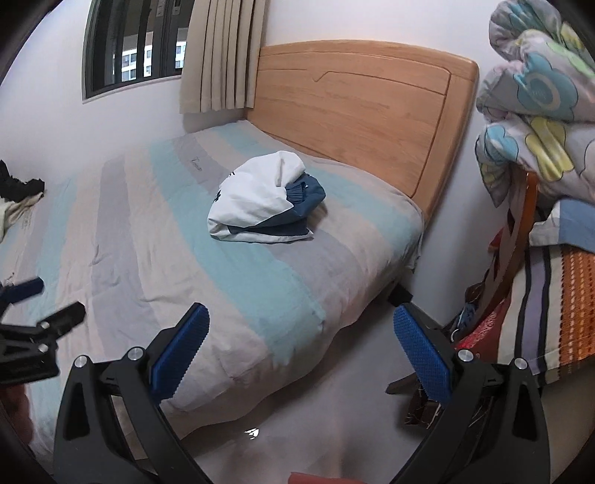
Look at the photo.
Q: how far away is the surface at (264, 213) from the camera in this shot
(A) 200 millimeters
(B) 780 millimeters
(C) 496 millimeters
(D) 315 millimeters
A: C
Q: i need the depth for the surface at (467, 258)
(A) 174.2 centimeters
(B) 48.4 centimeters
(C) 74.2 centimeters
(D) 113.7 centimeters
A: C
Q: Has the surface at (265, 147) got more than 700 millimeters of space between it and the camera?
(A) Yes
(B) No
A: A
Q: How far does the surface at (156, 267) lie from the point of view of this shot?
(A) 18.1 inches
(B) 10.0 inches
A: A
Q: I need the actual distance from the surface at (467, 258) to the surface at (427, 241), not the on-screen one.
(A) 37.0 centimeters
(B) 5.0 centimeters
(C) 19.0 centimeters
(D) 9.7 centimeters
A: C
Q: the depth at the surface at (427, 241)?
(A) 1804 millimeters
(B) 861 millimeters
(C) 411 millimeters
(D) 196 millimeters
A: B
